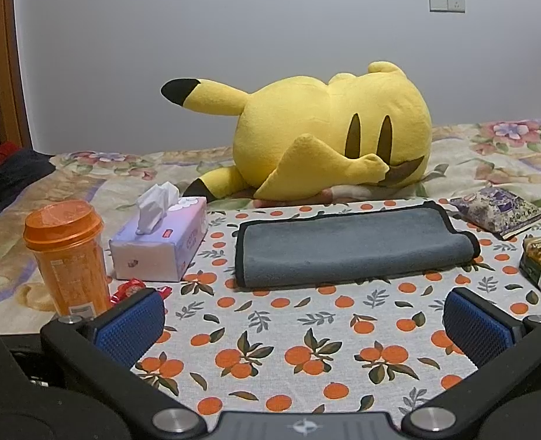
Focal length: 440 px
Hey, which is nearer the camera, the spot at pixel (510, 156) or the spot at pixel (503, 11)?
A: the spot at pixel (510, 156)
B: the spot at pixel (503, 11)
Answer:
A
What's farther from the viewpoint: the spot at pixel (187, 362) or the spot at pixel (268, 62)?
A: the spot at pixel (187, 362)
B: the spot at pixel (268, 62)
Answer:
B
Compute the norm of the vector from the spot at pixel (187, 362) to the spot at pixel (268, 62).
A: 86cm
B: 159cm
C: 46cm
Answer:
B
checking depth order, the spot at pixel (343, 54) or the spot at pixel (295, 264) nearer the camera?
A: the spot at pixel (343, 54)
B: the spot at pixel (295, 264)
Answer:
B
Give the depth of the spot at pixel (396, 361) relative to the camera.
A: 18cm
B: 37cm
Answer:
B
